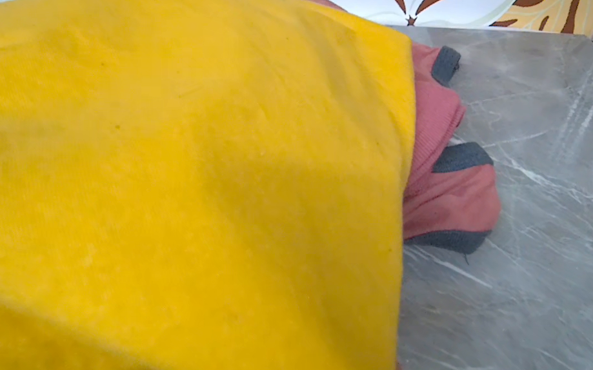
[INFO] the yellow cloth near (62, 172) distance from lens: 10.0cm
[INFO] distant one of point (208, 49), point (583, 173): Point (583, 173)
[INFO] point-to-point distance point (208, 49)–the yellow cloth near (62, 172): 6.5cm
[INFO] far object point (332, 194) vs point (584, 159): Point (584, 159)
[INFO] point (65, 147) z-depth: 10.6cm
[INFO] shallower of point (466, 19) and point (542, 176): Point (542, 176)
[INFO] estimated 3D distance, point (466, 19) to point (65, 147): 45.4cm
